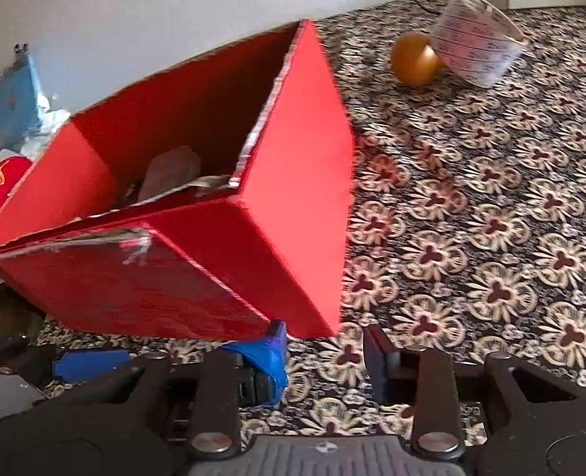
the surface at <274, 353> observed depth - 105 mm
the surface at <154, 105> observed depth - 336 mm
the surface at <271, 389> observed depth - 96 mm
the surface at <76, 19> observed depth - 632 mm
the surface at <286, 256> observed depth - 177 mm
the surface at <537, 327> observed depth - 180 mm
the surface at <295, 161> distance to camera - 199 mm
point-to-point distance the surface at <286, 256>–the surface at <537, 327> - 144 mm
